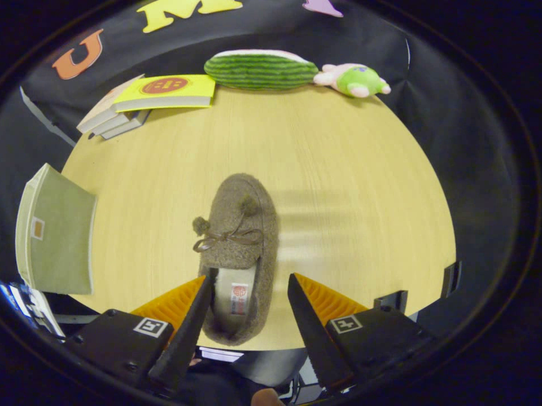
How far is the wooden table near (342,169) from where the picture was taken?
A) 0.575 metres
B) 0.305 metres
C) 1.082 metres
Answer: B) 0.305 metres
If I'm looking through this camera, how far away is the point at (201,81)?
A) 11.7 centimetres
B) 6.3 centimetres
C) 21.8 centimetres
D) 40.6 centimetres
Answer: D) 40.6 centimetres
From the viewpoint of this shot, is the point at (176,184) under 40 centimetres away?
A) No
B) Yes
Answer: B) Yes
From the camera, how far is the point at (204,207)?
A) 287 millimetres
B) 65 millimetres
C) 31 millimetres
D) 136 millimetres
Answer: A) 287 millimetres
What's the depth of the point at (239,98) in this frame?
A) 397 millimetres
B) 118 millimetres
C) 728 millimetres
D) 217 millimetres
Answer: A) 397 millimetres
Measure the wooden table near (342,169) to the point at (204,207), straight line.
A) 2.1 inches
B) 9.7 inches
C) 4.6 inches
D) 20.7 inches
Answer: B) 9.7 inches
